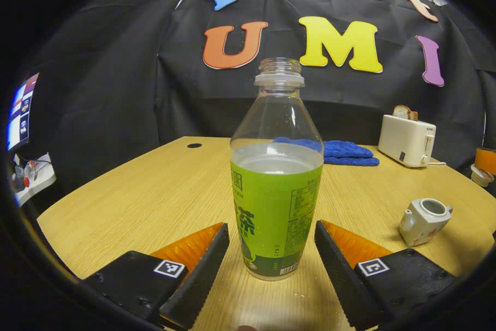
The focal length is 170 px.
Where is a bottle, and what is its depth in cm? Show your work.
Location: (276, 155)
Edge pixels: (231, 169), (321, 169)
Size in pixels = 321 - 231 = 90 px
Physical size ≈ 5.5 cm
Distance = focal length × physical size / size in pixels = 170 × 5.5 / 90 = 10.4 cm
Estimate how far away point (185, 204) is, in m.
0.258
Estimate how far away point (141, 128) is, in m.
0.638
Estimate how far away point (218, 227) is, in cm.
13.5
